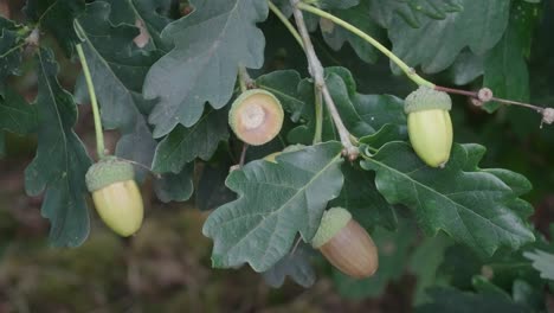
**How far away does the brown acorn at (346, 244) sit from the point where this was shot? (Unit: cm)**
Somewhere near 54.3cm.

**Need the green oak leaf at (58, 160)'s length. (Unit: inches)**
3.0in or so.

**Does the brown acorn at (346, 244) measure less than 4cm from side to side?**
Yes

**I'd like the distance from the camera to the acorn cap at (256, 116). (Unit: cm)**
53.7cm, roughly.

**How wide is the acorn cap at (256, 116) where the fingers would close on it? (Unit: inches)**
My estimate is 0.8in.

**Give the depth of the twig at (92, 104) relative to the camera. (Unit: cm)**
It's about 56.1cm away.

